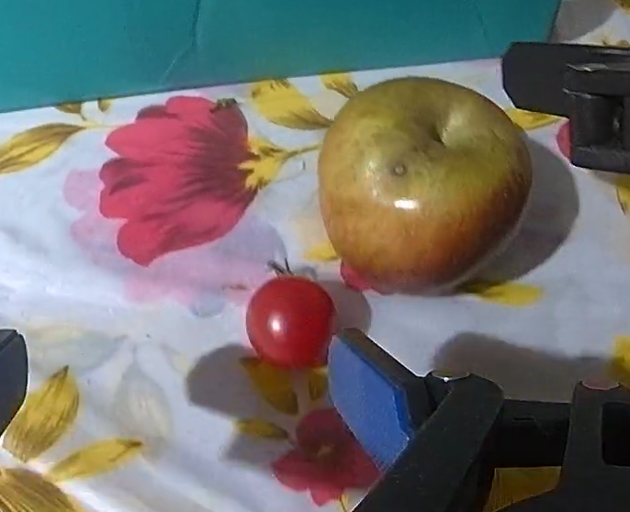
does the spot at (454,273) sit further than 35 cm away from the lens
no

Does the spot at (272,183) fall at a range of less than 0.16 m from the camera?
no

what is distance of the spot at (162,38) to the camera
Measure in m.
Its depth is about 0.259 m.

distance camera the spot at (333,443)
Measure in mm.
The spot at (333,443) sits about 198 mm away.

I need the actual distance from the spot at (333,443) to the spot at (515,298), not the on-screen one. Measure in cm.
8.4 cm or so.

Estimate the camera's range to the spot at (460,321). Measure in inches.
I'd estimate 8.9 in.

